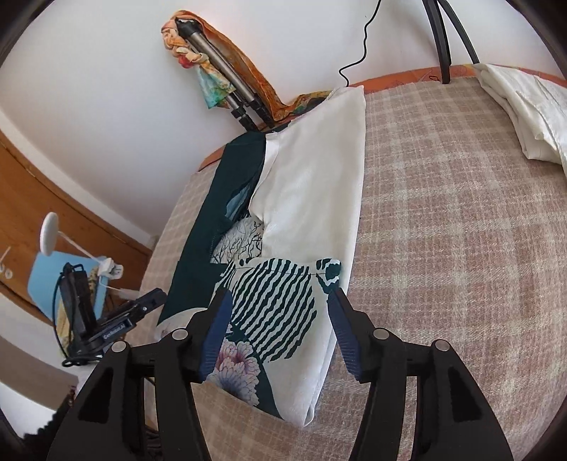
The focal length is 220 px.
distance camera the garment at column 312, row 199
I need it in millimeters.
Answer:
It's roughly 231 millimeters from the lens.
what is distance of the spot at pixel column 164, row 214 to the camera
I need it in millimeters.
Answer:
It's roughly 1124 millimeters from the lens.
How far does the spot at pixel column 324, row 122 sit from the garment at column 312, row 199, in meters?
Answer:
Around 0.156 meters.
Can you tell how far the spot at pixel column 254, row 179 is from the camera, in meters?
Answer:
The spot at pixel column 254, row 179 sits about 0.319 meters away.
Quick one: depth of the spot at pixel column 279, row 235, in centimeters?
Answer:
It's about 22.3 centimeters away.
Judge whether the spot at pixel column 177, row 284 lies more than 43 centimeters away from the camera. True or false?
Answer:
False.
